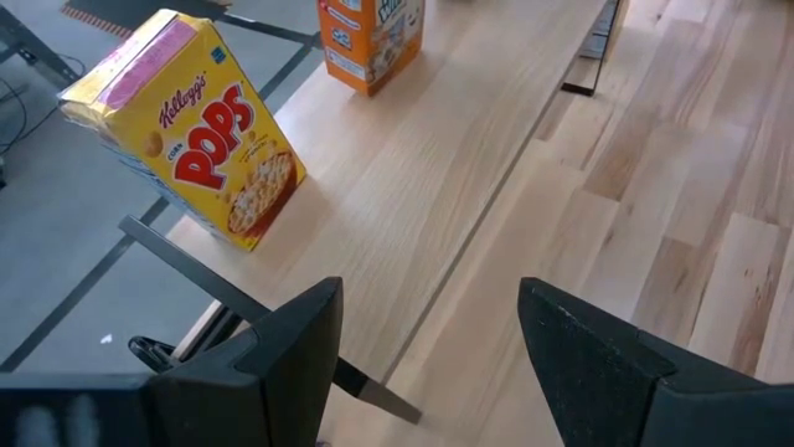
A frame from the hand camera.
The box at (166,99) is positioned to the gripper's left.
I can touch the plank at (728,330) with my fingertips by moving 0.254m to the right, 0.133m down and 0.177m forward.
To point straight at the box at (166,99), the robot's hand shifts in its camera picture up.
